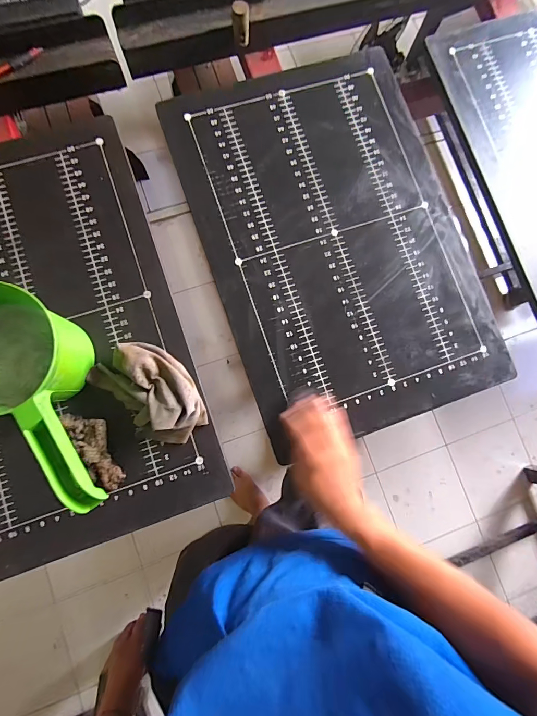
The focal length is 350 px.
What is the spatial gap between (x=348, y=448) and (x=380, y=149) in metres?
0.487

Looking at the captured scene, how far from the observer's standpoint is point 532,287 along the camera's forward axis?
1.911ft

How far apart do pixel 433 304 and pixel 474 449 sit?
1169 millimetres

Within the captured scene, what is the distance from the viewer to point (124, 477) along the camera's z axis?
1.575ft

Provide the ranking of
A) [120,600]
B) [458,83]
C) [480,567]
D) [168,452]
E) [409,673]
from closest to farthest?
[409,673] < [168,452] < [458,83] < [120,600] < [480,567]

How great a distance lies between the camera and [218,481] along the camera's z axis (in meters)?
0.489

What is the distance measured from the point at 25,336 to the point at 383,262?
19.98 inches

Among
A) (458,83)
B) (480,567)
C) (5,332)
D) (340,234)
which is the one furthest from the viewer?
(480,567)

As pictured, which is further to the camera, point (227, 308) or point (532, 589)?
point (532, 589)

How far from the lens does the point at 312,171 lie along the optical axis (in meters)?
0.566

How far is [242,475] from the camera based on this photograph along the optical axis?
133.9 cm

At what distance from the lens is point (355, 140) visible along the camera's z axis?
58.2cm

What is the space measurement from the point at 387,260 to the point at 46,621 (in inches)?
68.71

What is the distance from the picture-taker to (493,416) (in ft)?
4.879

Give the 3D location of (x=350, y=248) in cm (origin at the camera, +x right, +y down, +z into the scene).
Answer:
(12.9, -17.2, 55.6)

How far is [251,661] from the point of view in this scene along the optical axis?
314mm

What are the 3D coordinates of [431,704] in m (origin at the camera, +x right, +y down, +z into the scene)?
(0.102, 0.216, 0.220)

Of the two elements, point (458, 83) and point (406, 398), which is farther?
point (458, 83)

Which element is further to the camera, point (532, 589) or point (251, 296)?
point (532, 589)

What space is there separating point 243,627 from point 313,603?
0.072 m

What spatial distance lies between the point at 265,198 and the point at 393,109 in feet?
0.903

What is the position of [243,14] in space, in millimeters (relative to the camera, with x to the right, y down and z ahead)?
(-38, -523, 535)

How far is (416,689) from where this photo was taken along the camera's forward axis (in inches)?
9.14
